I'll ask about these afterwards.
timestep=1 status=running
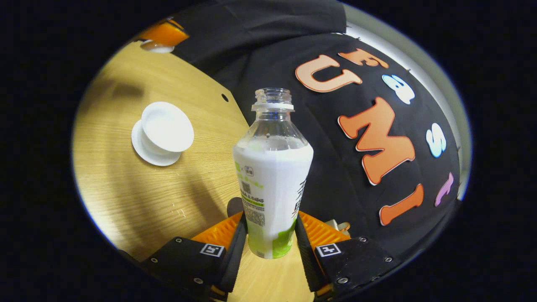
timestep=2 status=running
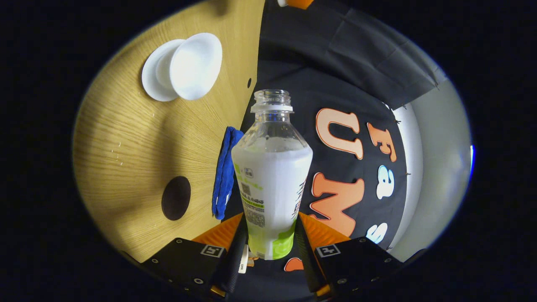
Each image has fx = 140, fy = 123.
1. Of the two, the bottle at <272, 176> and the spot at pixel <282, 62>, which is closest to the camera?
the bottle at <272, 176>
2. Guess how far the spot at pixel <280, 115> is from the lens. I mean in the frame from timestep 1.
3.7 inches
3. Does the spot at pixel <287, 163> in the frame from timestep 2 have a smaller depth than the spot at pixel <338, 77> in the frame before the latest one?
yes
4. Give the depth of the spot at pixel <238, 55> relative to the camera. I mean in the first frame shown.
22.7 inches
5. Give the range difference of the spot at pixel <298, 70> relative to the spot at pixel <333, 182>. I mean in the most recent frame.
5.8 inches
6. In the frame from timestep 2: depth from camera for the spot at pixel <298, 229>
4.2 inches
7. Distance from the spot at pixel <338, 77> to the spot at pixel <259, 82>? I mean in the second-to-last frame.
16.0 inches
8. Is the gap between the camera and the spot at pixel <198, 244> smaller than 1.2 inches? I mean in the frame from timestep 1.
no
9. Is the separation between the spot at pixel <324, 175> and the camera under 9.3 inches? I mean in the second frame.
no
